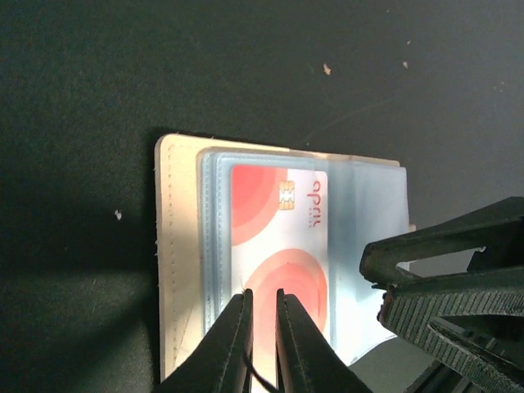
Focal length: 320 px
[request] What planar move lines the claw up with the white plastic card near x=277, y=237, no forward motion?
[reply] right 0.5 cm and up 0.4 cm
[request] How far is the white plastic card near x=277, y=237 beyond where the jaws currently end, along the gripper axis?
[reply] 3.4 cm
